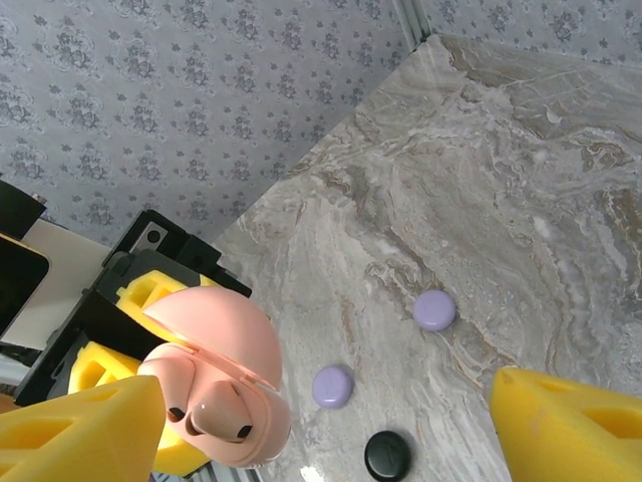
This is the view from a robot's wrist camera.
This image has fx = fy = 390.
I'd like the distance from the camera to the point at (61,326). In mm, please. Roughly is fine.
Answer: about 160 millimetres
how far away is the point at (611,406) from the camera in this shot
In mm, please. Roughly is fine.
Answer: about 71 millimetres
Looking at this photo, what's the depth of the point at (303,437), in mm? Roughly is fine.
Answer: about 466 millimetres
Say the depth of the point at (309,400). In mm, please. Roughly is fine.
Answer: about 488 millimetres
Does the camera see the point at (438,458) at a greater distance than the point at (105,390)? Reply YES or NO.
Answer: YES
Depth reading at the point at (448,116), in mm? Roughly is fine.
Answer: about 632 millimetres
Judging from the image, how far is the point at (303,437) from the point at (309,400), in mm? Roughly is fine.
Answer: about 43 millimetres
